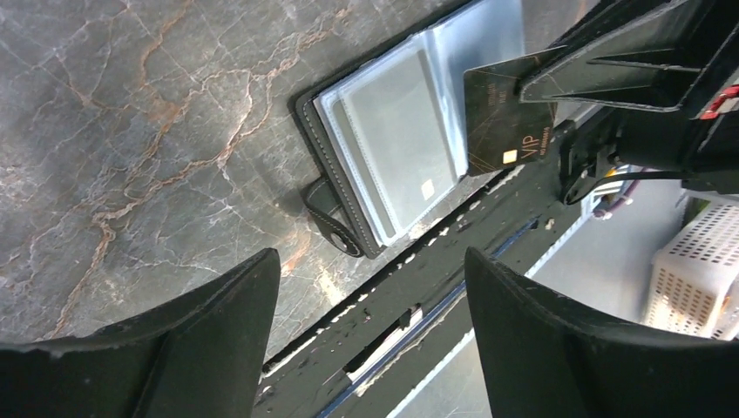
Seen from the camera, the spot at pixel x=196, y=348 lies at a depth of 8 cm.
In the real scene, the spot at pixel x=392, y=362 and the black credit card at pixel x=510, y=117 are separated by 18 cm, point to point.
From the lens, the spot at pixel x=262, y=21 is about 15 cm away.
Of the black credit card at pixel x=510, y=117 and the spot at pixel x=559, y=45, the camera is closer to the spot at pixel x=559, y=45.
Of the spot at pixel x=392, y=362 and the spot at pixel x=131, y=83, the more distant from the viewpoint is the spot at pixel x=392, y=362.
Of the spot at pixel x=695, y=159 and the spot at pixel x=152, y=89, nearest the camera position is the spot at pixel x=152, y=89.
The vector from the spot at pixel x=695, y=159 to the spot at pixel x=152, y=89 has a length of 38 cm.
